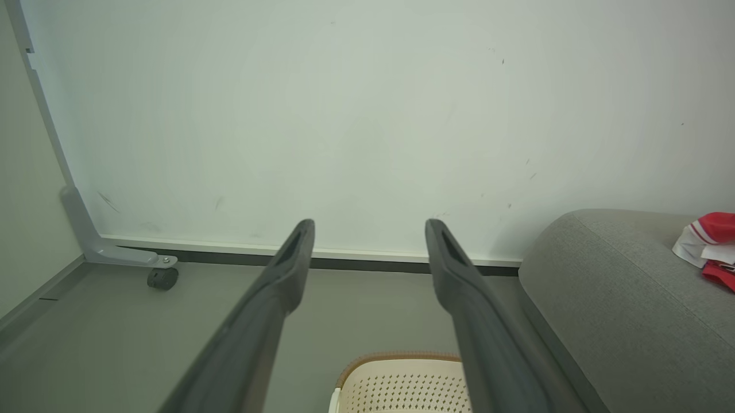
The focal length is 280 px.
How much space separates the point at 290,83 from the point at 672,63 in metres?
0.862

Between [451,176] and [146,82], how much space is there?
2.279ft

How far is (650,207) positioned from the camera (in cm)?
80.0

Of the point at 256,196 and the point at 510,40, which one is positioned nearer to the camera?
the point at 510,40

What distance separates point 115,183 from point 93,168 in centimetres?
5.3

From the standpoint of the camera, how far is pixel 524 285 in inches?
27.29

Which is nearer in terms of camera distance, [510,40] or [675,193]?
[510,40]

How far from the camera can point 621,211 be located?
2.039 feet

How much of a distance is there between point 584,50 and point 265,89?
680 mm

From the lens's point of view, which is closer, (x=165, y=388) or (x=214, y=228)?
(x=165, y=388)

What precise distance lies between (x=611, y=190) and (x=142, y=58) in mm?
1169

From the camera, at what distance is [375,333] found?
658mm

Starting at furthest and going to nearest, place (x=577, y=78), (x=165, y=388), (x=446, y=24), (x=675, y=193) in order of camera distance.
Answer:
(x=675, y=193)
(x=577, y=78)
(x=446, y=24)
(x=165, y=388)

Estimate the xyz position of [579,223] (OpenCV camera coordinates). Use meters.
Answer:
(0.456, 0.007, 0.599)

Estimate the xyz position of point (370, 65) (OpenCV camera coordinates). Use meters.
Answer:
(-0.002, -0.313, 0.555)

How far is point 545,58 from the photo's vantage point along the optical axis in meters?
0.575

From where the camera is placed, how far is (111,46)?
0.489 m

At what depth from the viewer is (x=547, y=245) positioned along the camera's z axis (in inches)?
25.38

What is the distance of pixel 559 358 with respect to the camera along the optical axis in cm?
59.0

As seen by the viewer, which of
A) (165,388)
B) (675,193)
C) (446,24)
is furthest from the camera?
(675,193)

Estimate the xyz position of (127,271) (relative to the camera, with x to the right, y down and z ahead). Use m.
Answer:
(-0.622, 0.130, 0.681)

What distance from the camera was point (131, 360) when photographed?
20.11 inches

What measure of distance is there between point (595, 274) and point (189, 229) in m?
0.921
